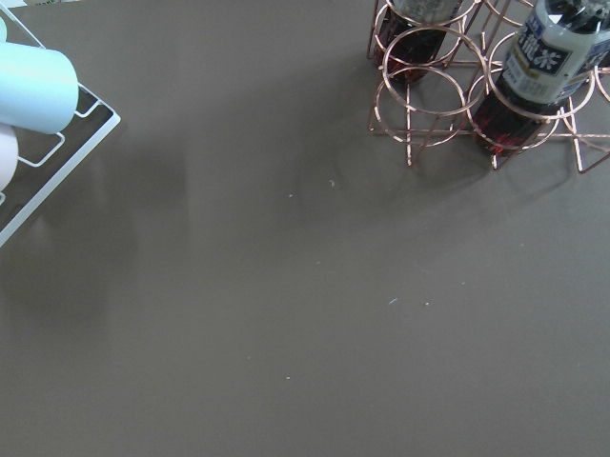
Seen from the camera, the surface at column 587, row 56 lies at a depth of 315 millimetres.
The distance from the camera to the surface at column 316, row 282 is 445 millimetres.
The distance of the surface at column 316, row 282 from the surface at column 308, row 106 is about 196 millimetres.
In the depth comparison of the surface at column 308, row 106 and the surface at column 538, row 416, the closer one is the surface at column 538, row 416.
